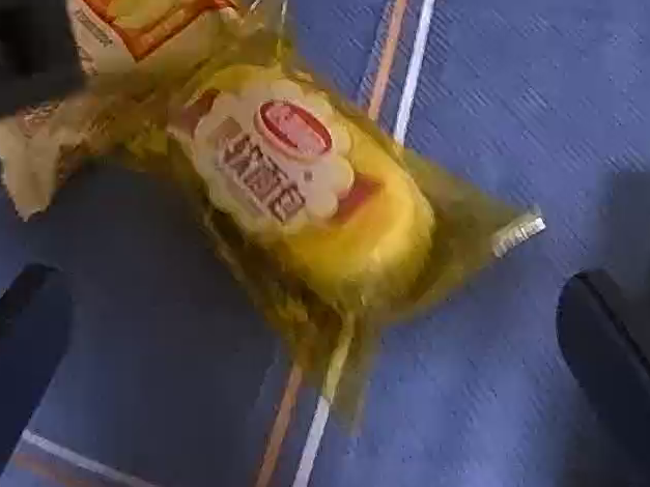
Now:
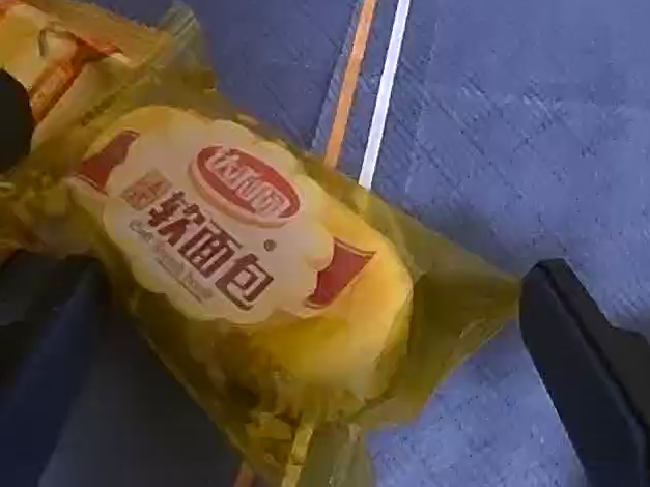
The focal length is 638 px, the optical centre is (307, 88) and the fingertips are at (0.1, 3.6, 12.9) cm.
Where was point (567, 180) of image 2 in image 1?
[565, 74]
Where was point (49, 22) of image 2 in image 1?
out of view
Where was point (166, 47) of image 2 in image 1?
[260, 7]
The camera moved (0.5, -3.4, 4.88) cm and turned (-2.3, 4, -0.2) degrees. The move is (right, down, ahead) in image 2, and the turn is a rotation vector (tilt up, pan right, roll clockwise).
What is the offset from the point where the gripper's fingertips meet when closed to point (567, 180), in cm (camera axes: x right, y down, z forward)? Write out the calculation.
Match in image 1: (565, 74)
Lens distortion: noticeable, but triangulation still works here
Corrected for the turn = (565, 74) rotated by (2.3, -4, 0.2) degrees = (515, 50)
Disparity in y = 50 - 180 = -130 px
Pixels from centre = 50 - 88 = -38 px
Depth = (focal length * move down - pixels from centre * move ahead) / disparity = (638 * (-3.4) - (-38) * 4.88) / (-130) = (-2169.2 - (-185.44)) / (-130) = -1983.76 / (-130) = 15.3 cm
Right of the camera: about 6.6 cm
Down from the camera: about 2.3 cm
From the fingertips = (right, down, depth) - fingertips = (6.6, 2.3, 15.3) - (0.1, 3.6, 12.9) = (6.5, -1.3, 2.4) cm
Would closing now pinch that exact spot? no
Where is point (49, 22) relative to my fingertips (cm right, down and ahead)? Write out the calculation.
Match in image 1: out of view, so can't triangulate
Depth: about 14.7 cm
Right of the camera: about -6.3 cm
Down from the camera: about -1.6 cm
From the fingertips = (right, down, depth) - fingertips = (-6.3, -1.6, 14.7) - (0.1, 3.6, 12.9) = (-6.4, -5.2, 1.8) cm
Would closing now pinch that exact spot? no
